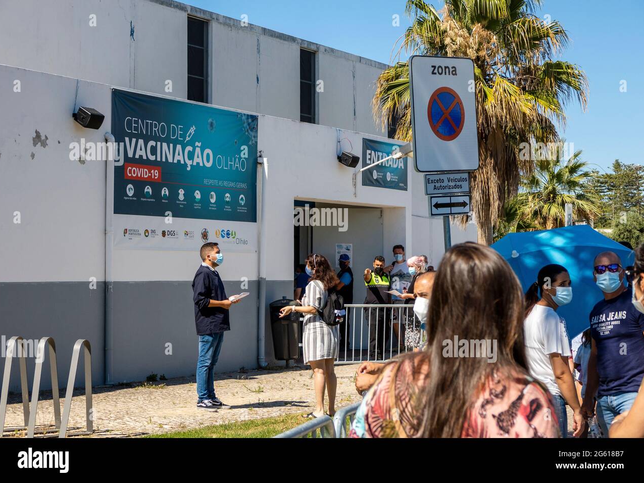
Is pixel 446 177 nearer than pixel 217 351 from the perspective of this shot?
Yes

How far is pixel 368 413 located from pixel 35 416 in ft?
18.3

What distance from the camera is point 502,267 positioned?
224 centimetres

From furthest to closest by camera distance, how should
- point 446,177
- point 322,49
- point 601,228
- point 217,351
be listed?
point 601,228 > point 322,49 > point 217,351 > point 446,177

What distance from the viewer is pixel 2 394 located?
734 centimetres

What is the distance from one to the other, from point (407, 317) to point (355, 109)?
787 cm

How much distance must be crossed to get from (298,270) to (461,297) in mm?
13126

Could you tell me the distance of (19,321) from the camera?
387 inches

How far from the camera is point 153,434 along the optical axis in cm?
761

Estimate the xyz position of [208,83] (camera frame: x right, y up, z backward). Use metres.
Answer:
(-2.78, 3.86, -16.87)

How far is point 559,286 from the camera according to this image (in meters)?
5.19

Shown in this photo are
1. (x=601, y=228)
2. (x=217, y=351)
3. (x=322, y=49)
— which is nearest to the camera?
(x=217, y=351)

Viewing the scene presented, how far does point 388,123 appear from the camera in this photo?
1985cm

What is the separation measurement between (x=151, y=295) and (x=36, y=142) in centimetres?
303

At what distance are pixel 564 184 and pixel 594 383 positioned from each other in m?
26.7

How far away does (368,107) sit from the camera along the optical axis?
64.8 feet

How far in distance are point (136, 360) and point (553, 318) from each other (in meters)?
7.80

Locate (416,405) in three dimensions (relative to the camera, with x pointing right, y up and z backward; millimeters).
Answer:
(307, -530, -2231)

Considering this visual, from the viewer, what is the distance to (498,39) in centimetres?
1685

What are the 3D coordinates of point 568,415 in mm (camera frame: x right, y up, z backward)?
(3337, -2349, -9342)

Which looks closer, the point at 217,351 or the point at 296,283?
the point at 217,351

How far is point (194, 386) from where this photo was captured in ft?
35.9
